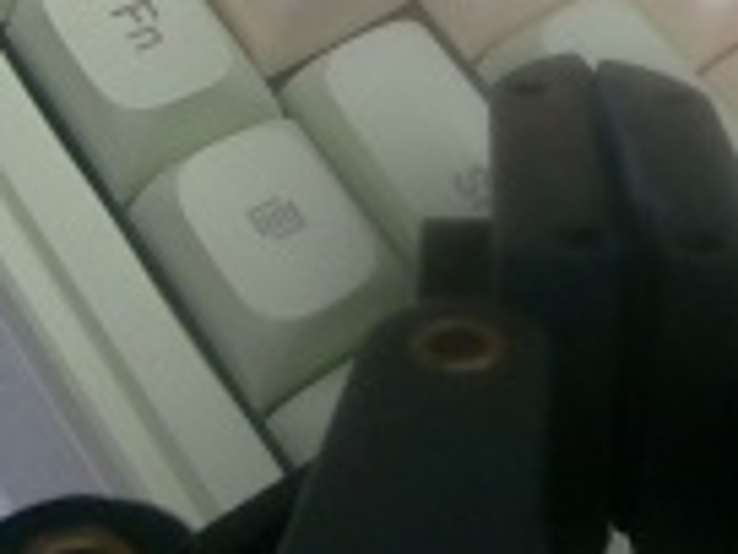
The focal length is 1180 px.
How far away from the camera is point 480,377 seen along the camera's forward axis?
0.070 metres

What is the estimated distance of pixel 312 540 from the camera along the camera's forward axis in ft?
0.196

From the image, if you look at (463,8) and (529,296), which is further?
(463,8)

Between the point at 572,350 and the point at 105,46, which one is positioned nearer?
the point at 572,350

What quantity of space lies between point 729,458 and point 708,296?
11 mm

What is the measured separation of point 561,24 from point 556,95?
0.028m

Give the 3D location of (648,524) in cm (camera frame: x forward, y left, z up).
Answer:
(7.8, -1.8, -1.6)

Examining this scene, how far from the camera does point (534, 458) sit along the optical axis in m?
0.063

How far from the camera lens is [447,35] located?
0.120 metres

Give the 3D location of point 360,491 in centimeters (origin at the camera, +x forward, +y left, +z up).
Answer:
(6.2, 0.0, -1.1)

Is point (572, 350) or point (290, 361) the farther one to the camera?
point (290, 361)

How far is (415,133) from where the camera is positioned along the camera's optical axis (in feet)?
0.349

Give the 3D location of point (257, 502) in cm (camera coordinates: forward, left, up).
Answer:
(7.3, 0.6, -1.3)

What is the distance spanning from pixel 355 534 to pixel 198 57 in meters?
0.062

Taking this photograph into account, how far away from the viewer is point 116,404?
10.7 centimetres

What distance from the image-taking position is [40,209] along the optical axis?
0.111 m

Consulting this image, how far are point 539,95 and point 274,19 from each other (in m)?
0.033

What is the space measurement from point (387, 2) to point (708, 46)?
0.034 m

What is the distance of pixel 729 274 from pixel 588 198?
0.013 m

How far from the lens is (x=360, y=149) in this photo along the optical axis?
10.9 cm

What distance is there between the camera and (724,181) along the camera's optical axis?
0.266 ft
